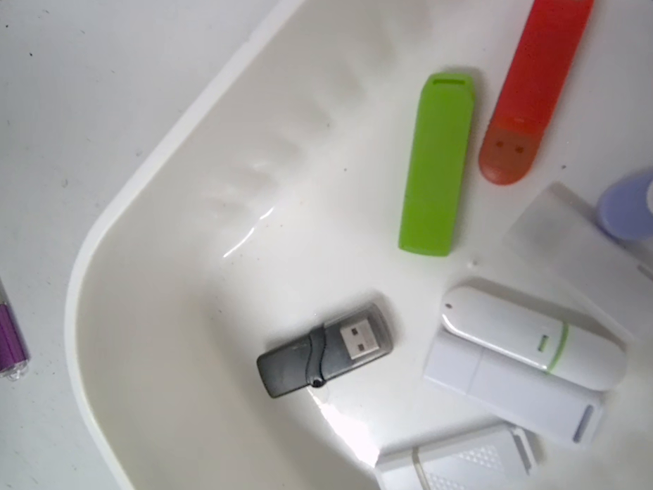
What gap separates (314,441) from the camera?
19.1cm

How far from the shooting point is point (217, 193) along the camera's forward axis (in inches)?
6.96

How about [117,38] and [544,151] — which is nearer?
[544,151]

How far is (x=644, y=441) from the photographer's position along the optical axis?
0.161 m

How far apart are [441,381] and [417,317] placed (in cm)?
2.3

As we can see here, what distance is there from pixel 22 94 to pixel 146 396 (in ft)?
0.532

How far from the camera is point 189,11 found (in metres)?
0.202

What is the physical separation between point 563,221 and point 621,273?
0.023 m

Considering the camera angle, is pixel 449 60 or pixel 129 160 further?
pixel 129 160

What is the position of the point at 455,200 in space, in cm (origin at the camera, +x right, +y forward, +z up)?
(4.3, 16.7, 1.4)

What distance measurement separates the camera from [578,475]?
0.546 feet

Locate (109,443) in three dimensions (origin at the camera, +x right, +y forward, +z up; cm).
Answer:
(-6.9, 14.2, -5.9)

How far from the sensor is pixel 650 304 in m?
0.158

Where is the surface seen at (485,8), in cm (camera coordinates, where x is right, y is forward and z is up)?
(5.3, 17.2, 7.5)

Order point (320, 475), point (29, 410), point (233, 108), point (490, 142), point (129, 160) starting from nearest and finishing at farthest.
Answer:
point (233, 108) → point (490, 142) → point (320, 475) → point (129, 160) → point (29, 410)

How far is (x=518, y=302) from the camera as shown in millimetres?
170

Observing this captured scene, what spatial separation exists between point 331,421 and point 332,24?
13.5cm

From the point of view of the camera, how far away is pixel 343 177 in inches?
7.33

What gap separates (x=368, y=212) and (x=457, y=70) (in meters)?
0.055

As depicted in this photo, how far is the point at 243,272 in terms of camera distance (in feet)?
0.650

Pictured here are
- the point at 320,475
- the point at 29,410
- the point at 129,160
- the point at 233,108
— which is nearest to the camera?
the point at 233,108

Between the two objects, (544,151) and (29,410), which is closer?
(544,151)

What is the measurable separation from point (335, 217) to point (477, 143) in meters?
0.056
